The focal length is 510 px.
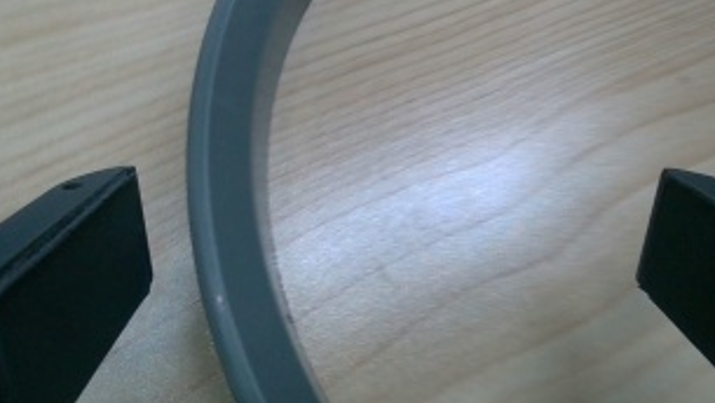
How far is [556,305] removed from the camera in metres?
0.114

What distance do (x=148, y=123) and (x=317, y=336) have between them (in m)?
0.068

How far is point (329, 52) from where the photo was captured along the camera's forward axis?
0.136 metres

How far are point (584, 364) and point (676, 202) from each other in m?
0.045

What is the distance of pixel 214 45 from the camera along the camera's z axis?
111mm

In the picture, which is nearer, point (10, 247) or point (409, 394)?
point (10, 247)

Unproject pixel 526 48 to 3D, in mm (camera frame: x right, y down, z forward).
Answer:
(46, -42, 138)

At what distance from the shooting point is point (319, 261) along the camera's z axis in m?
0.117

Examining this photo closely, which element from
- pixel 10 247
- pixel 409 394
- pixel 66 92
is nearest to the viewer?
pixel 10 247

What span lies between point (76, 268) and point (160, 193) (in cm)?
5.4

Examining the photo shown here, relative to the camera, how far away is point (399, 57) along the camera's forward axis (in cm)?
13.6

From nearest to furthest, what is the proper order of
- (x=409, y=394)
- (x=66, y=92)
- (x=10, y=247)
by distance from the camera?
(x=10, y=247), (x=409, y=394), (x=66, y=92)

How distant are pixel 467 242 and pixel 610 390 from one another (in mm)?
44

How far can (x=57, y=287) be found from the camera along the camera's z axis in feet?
0.216

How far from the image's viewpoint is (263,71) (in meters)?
0.116

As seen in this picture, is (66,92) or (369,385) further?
(66,92)

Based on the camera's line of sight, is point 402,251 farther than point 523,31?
No

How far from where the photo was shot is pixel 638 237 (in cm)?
12.0

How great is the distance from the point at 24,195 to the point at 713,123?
17.4 cm

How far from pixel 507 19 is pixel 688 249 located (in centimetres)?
8.4

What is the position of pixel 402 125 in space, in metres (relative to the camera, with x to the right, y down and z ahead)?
(0.011, -0.019, 0.129)

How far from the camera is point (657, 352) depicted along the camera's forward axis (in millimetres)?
111

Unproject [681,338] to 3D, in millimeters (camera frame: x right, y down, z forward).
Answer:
(73, 31, 112)
